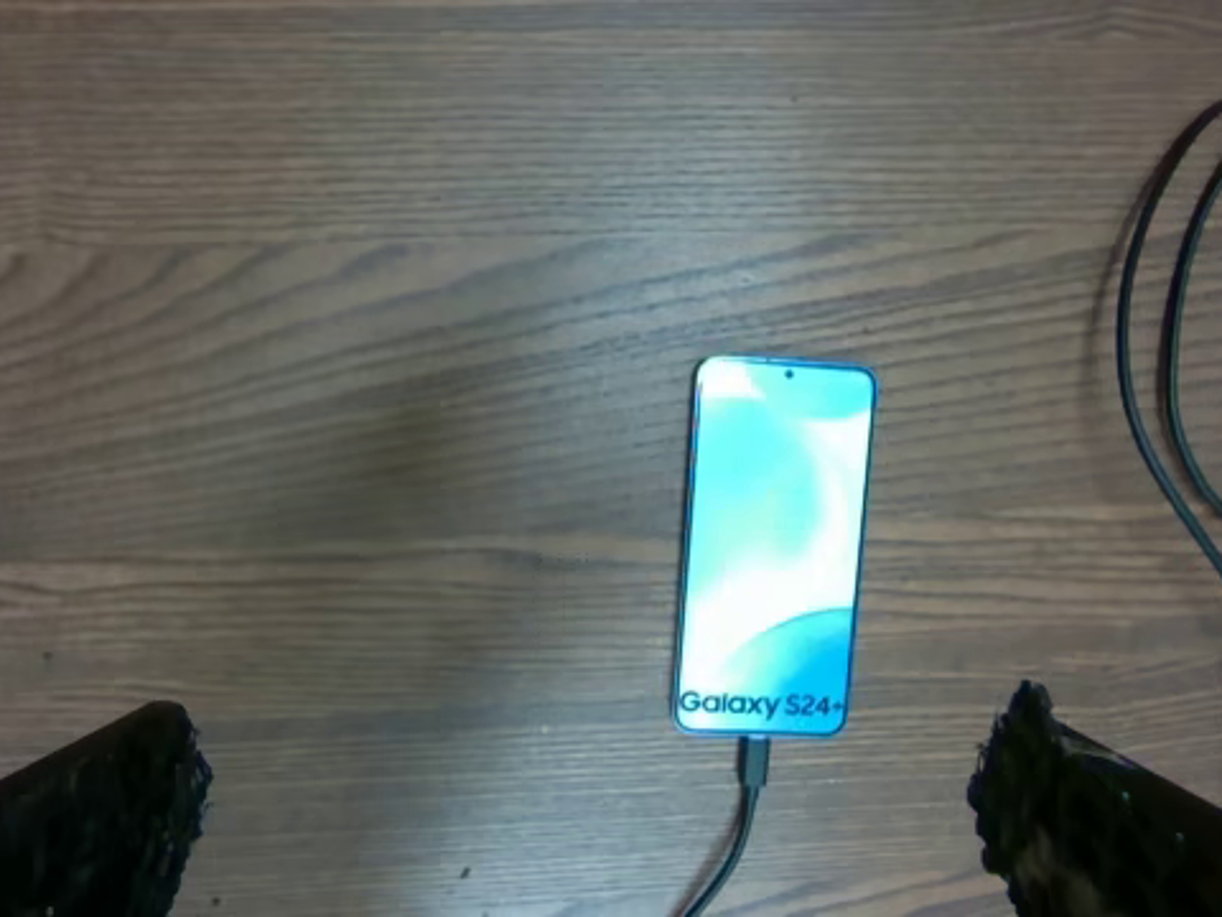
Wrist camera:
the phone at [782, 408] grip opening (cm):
7.4
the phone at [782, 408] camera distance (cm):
33.9
